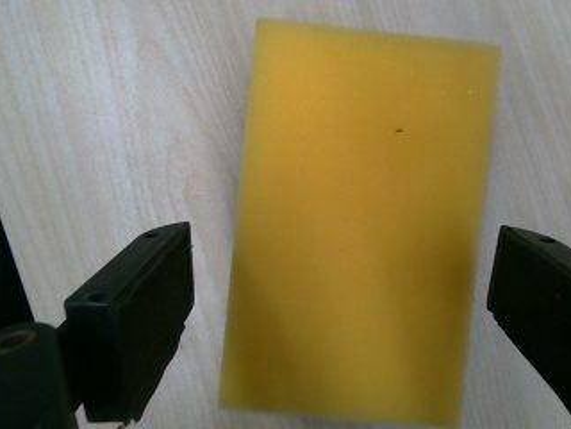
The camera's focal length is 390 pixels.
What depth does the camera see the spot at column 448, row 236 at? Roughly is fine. about 111 millimeters
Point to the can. This image doesn't seem to have a can in it.
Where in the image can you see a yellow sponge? column 363, row 233
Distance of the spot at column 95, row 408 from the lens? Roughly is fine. about 67 millimeters
